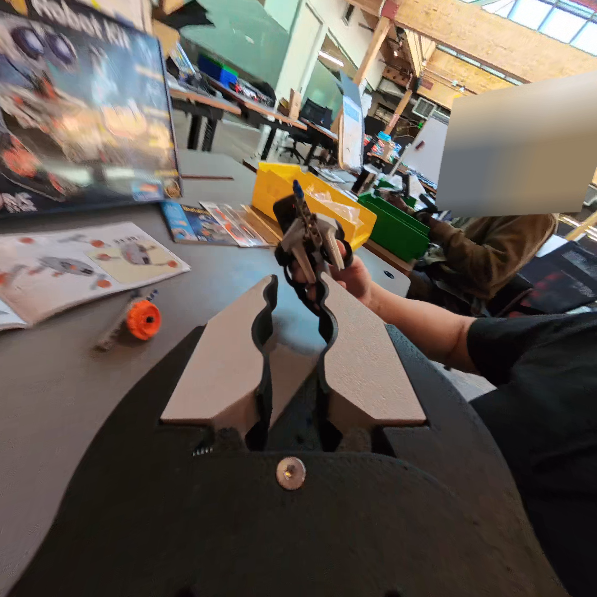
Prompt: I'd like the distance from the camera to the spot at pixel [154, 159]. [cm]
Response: Maybe 40.3 cm.

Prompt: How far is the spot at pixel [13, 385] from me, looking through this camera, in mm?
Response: It's roughly 191 mm from the lens.

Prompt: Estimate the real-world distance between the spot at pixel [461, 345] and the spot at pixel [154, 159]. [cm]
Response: roughly 58.3 cm

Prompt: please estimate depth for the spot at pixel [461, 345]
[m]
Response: 0.410 m.

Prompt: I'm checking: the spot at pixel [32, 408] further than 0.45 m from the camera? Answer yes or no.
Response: No

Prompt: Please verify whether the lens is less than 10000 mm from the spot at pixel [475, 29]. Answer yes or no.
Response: Yes

